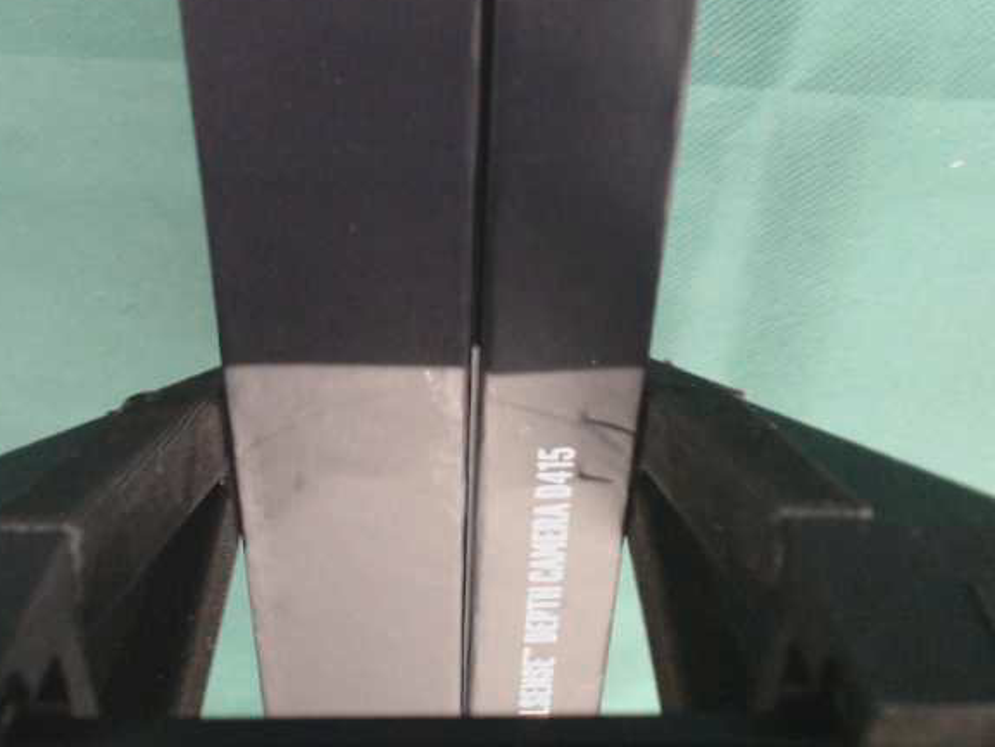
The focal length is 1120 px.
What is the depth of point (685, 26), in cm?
11.5
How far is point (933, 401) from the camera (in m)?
0.251
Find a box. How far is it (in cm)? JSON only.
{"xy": [333, 30], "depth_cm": 11.3}
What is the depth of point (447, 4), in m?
0.112
